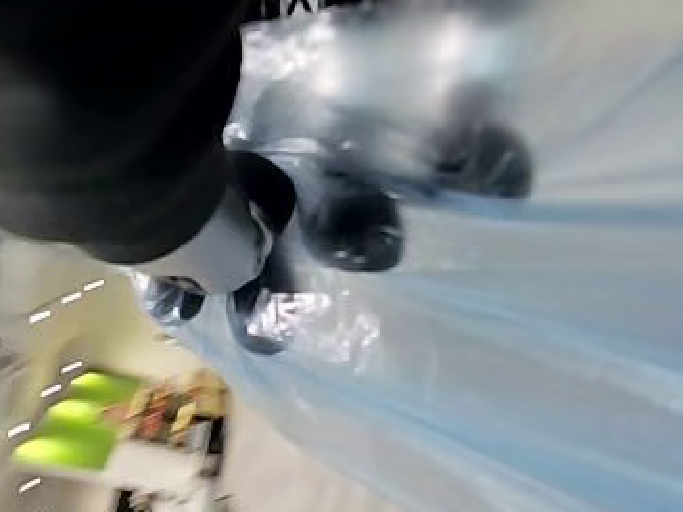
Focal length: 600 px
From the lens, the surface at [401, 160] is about 143 mm away.
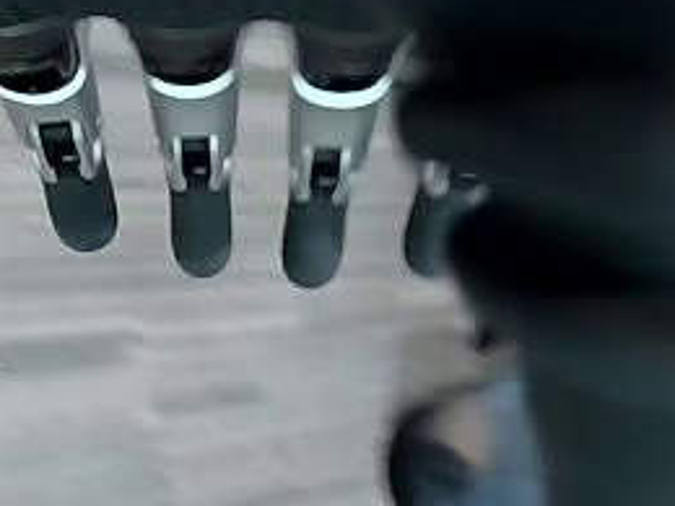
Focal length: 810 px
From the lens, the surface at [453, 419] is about 787 mm away.
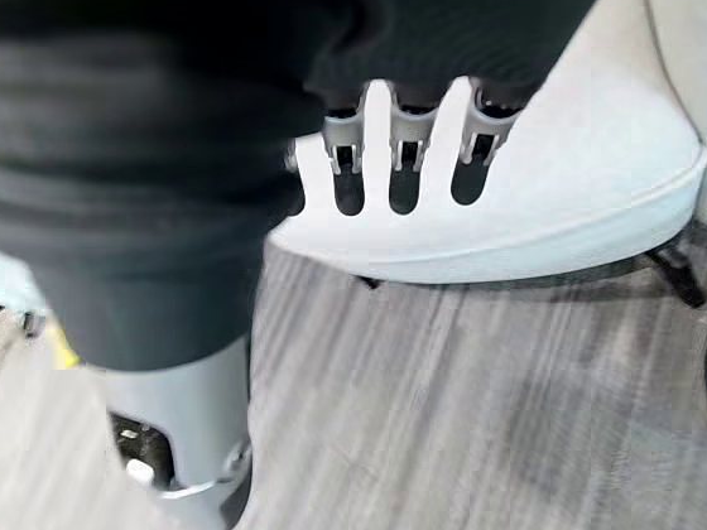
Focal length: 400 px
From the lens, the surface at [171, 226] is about 48 mm away.
